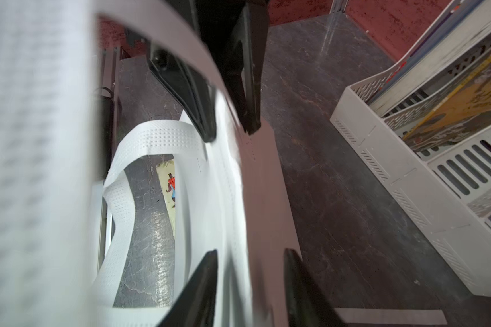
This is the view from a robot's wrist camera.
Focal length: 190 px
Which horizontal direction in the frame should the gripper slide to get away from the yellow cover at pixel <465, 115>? left
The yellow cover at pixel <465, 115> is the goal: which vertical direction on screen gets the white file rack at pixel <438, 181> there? up
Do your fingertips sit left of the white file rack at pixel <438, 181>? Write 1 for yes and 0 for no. 1
